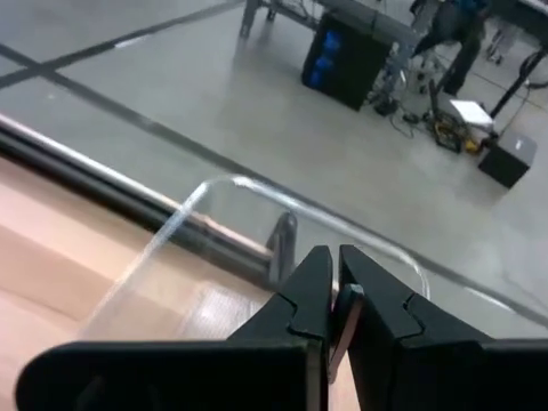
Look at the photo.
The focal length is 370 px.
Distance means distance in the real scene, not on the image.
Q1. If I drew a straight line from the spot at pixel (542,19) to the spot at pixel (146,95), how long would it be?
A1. approximately 7.7 feet

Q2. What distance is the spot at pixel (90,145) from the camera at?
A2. approximately 5.1 feet

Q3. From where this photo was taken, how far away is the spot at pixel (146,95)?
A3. approximately 6.3 feet

